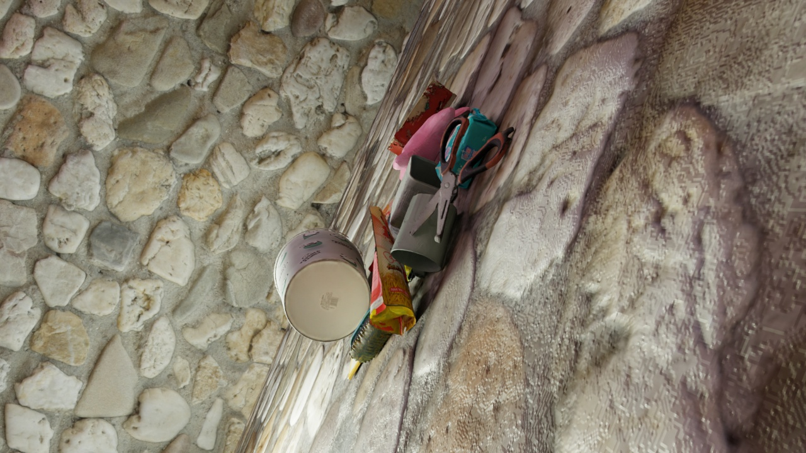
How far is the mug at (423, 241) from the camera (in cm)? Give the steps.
Opposite edges: (430, 194), (403, 265)
True span ≈ 12.4 cm
Span in pixels = √((430 − 403)² + (265 − 194)²) = 76 px
Focal length ≈ 580 px
Depth = focal length × true span ÷ span in pixels = 580 × 12.4 ÷ 76 = 94.6 cm
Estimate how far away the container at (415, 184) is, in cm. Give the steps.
Opposite edges: (426, 159), (397, 228)
True span ≈ 13.7 cm
Span in pixels = √((426 − 397)² + (228 − 159)²) = 75 px
Depth = focal length × true span ÷ span in pixels = 580 × 13.7 ÷ 75 = 105.9 cm
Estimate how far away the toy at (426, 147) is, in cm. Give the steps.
Opposite edges: (458, 108), (400, 179)
True span ≈ 18.0 cm
Span in pixels = √((458 − 400)² + (179 − 108)²) = 92 px
Depth = focal length × true span ÷ span in pixels = 580 × 18.0 ÷ 92 = 113.5 cm
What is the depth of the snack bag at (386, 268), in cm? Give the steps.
Opposite edges: (380, 209), (380, 330)
True span ≈ 20.5 cm
Span in pixels = 330 − 209 = 121 px
Depth = focal length × true span ÷ span in pixels = 580 × 20.5 ÷ 121 = 98.3 cm
